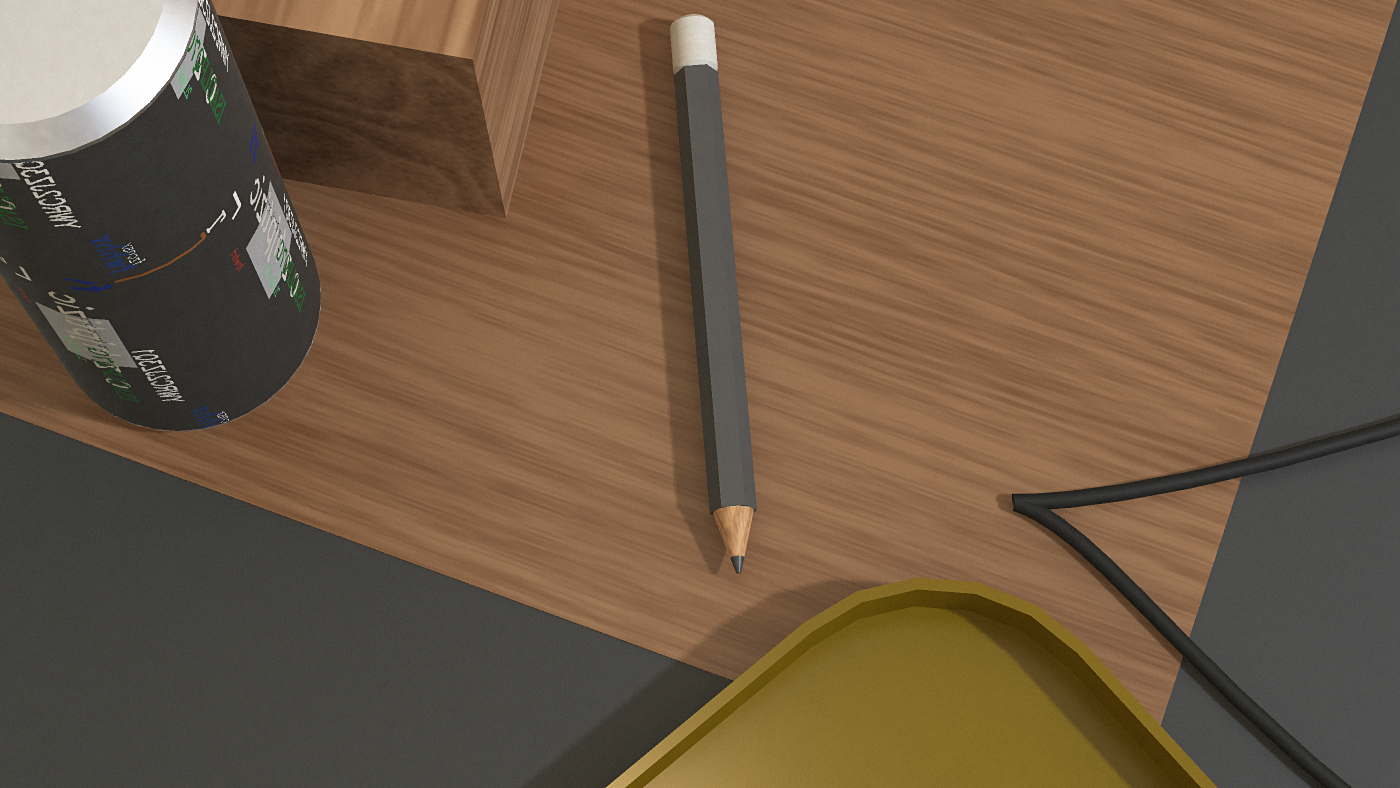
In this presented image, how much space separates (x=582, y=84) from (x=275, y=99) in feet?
0.23

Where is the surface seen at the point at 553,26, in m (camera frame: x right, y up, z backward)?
(-0.031, 0.077, -0.547)

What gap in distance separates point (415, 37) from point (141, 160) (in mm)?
74

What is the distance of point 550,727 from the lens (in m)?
0.50

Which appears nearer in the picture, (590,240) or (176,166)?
(176,166)

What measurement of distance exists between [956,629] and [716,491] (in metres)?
0.05

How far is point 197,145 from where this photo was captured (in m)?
0.42

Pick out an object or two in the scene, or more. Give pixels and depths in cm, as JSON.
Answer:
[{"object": "pencil", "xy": [713, 283], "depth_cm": 51.7}]

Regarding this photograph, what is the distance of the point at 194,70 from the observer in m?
0.41

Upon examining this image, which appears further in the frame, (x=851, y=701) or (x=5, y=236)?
(x=851, y=701)

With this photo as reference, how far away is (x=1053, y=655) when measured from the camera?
1.628 feet

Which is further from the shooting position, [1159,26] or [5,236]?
[1159,26]

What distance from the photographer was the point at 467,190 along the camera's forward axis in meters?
0.52

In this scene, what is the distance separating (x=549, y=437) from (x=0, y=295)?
0.12 metres

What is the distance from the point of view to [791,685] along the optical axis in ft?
1.62

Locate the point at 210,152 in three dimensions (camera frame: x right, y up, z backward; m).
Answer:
(-0.080, 0.039, -0.427)

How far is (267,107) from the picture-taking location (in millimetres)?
504

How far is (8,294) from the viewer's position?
52.8 cm
